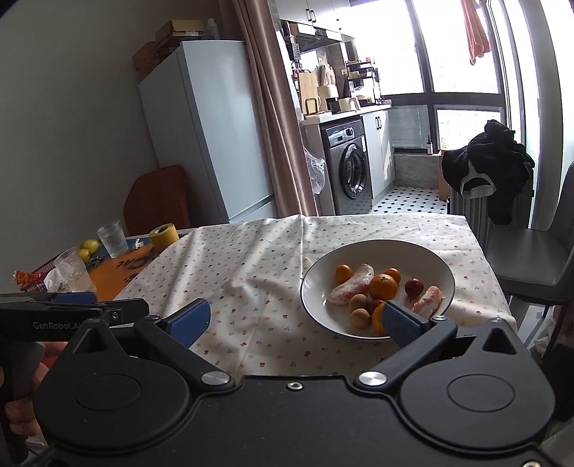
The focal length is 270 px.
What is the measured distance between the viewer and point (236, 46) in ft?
3.499

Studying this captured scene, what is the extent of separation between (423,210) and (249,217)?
1581mm

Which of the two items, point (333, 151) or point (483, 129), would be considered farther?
point (483, 129)

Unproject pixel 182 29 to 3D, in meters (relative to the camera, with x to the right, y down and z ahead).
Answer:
(-0.535, -0.985, 0.899)

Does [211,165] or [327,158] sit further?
[327,158]

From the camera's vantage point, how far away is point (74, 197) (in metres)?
1.023

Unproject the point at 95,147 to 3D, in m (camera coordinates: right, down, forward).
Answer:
(-1.061, -0.478, 1.072)

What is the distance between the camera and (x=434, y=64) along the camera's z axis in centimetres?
195.8

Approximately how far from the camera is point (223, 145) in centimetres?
113.0

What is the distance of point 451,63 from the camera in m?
1.843

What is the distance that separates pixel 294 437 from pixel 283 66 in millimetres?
1512

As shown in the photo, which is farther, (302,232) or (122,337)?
(302,232)

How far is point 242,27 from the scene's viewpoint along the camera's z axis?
41.80 inches

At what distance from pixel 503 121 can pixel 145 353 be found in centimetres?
292.0

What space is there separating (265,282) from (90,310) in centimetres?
33.0

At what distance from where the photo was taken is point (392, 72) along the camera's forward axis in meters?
2.320

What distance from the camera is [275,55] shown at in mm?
1180

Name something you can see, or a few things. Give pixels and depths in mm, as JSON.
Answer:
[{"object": "white round ceramic bowl", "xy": [431, 255], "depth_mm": 360}]
